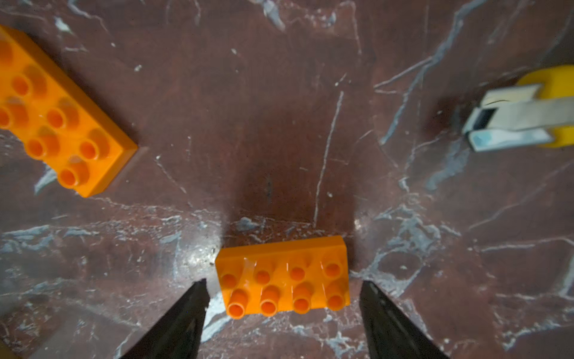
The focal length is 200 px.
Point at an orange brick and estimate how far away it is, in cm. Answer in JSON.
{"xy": [285, 275], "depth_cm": 9.4}
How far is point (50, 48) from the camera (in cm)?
8.8
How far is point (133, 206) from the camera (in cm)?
10.4
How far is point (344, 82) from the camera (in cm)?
8.7
